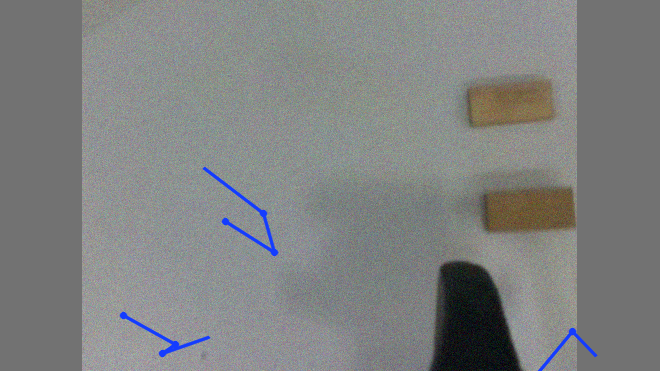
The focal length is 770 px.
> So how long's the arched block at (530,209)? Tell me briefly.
At full length, the arched block at (530,209) measures close to 6.4 cm.
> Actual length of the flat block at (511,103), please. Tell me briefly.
In real life, the flat block at (511,103) is about 6.3 cm long.
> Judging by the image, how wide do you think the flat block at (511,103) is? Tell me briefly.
The width of the flat block at (511,103) is 3.4 cm.
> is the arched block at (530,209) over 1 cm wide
Yes.
